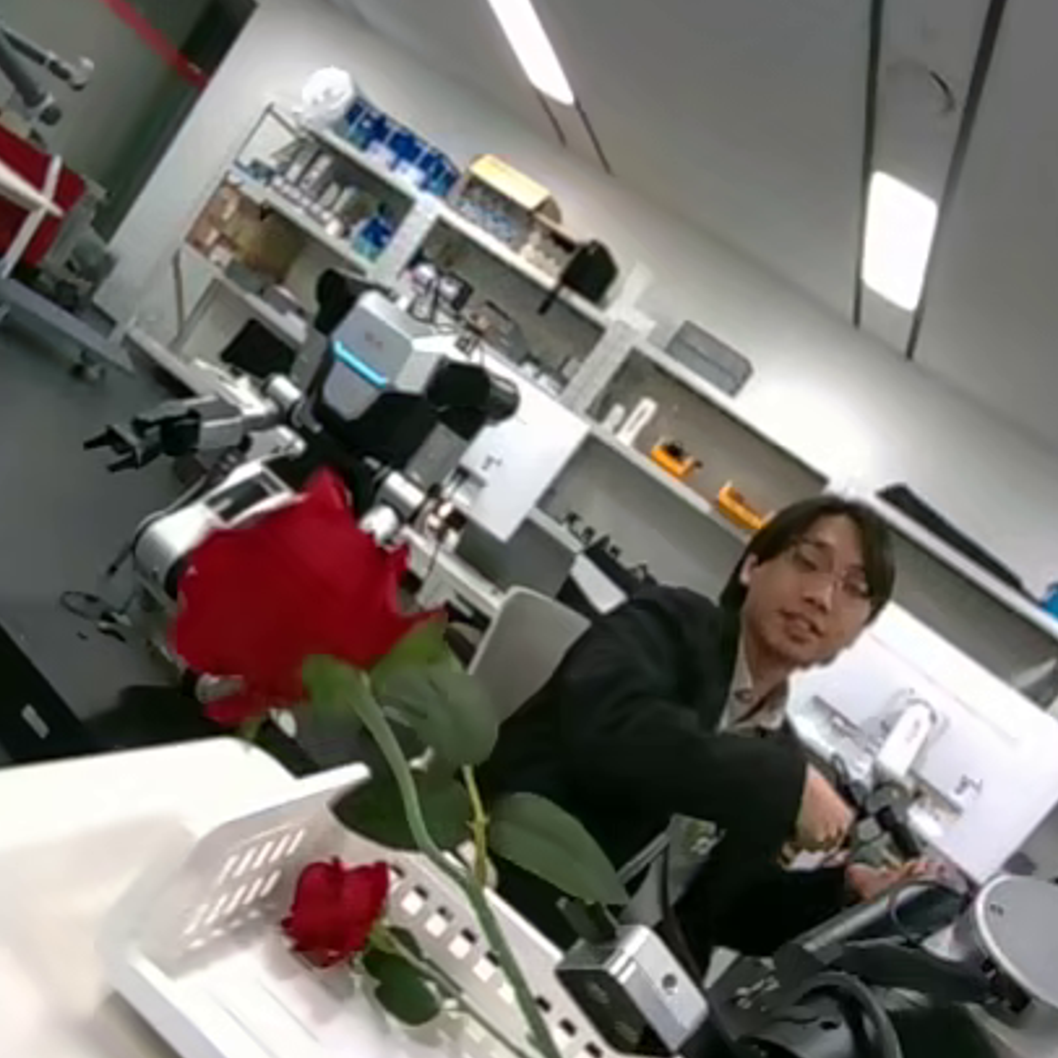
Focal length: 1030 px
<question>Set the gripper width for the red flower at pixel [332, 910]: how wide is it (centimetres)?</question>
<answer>Just about 6.0 cm.</answer>
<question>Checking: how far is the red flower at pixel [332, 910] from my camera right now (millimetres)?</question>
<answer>Somewhere near 725 mm.</answer>
